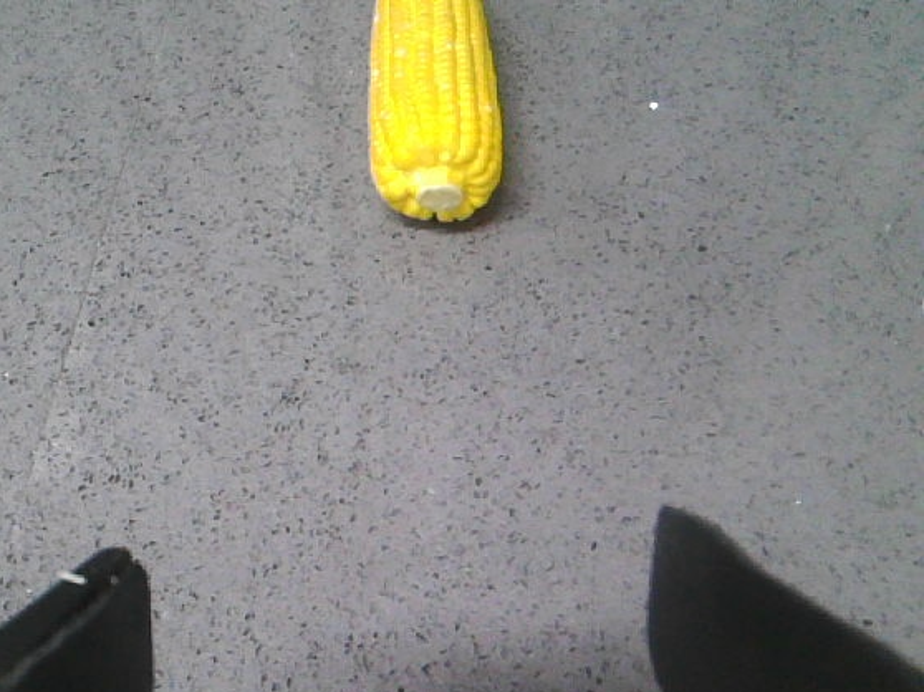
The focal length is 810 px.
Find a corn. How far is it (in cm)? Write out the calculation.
Position in the image: (433, 86)
Opposite edges: (370, 110), (499, 110)
Size in pixels = 499 − 370 = 129 px
Real size ≈ 4.9 cm
Distance = focal length × real size / size in pixels = 810 × 4.9 / 129 = 30.8 cm
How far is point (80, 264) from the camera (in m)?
0.320
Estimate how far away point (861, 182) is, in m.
0.333
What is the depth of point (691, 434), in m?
0.276
